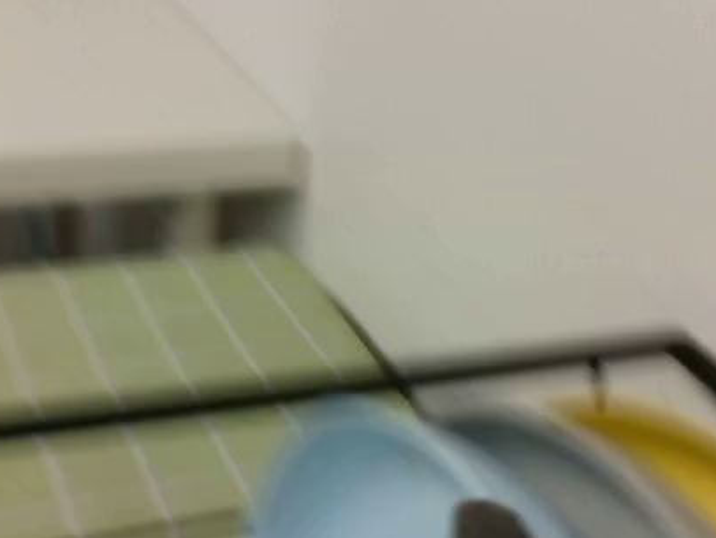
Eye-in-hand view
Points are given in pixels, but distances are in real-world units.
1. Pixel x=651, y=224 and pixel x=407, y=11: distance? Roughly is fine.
22 cm
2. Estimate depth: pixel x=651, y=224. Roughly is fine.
44 cm
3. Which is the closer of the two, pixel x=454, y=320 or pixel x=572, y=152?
pixel x=572, y=152
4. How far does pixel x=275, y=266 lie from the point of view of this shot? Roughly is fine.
67 cm
